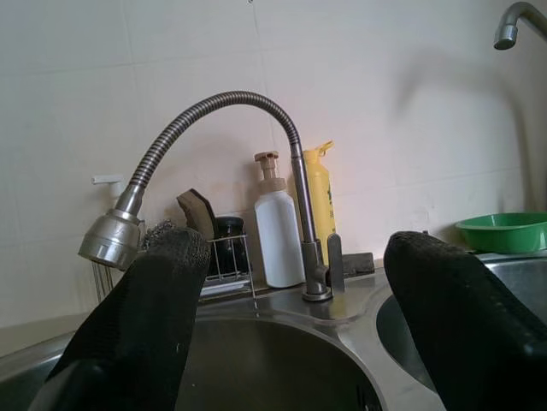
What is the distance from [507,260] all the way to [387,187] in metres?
0.20

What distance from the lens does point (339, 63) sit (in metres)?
0.55

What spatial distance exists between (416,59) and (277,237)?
383mm

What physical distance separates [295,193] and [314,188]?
0.03 meters

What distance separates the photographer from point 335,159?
54.8 cm

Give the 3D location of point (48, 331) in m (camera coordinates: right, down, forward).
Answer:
(-0.294, 0.163, 0.449)

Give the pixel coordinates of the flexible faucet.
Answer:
(210, 104)

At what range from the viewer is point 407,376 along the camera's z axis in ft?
0.81

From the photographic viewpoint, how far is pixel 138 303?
0.06m

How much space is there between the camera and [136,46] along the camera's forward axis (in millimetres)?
514

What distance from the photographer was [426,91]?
57.2 cm

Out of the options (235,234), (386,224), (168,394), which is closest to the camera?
(168,394)

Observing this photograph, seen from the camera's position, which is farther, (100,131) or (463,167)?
(463,167)

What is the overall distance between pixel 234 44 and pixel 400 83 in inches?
10.89

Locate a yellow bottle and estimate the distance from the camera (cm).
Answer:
(320, 201), 49.8 cm

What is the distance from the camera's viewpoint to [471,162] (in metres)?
0.58

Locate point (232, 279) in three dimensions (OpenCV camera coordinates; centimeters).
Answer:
(-5.5, 9.9, 46.6)

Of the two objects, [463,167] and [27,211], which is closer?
[27,211]

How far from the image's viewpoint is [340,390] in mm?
300

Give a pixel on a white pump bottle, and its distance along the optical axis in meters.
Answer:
(279,236), 0.477 meters
